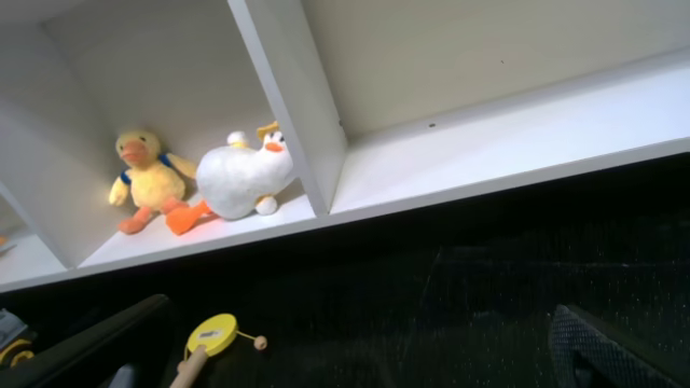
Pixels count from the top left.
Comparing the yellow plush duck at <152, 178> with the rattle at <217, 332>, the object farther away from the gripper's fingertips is the yellow plush duck.
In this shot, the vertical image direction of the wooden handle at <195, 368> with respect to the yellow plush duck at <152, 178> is down.
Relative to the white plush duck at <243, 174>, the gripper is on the right.
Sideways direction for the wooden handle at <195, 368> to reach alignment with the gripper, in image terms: right.
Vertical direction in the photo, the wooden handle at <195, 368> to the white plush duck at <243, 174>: up.
